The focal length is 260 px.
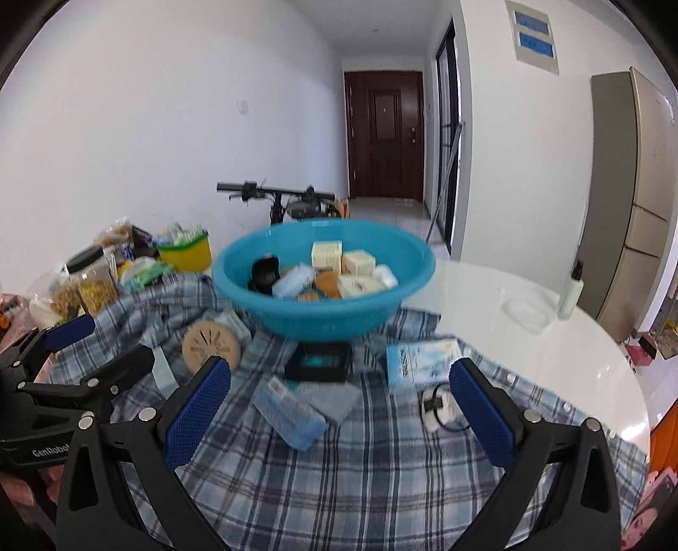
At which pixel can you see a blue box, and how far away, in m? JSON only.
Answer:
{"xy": [290, 417], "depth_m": 0.231}

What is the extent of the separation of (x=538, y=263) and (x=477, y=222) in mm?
586

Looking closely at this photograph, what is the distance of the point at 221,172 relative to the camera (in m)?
1.110

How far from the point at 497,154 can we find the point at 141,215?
1763 mm

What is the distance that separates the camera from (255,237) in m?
0.483

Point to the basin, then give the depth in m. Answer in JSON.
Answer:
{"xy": [271, 304], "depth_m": 0.268}

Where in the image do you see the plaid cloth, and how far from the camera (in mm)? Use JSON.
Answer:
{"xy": [360, 466], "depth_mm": 200}

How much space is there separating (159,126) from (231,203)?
0.604 m

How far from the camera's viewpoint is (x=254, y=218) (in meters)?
1.485

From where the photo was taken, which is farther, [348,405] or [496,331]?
[496,331]

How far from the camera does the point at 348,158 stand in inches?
151.28

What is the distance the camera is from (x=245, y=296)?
0.283 m

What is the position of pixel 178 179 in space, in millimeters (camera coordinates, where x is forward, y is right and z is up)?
(849, -642, 419)

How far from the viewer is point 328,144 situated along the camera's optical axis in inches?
109.04

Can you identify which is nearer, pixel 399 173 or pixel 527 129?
pixel 527 129

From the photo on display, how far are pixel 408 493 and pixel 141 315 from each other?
462 mm

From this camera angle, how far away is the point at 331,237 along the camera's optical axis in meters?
0.542

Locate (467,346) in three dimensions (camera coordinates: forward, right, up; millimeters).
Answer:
(311, 173, -84)

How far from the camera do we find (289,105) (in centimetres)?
166.5

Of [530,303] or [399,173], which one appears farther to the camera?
[399,173]
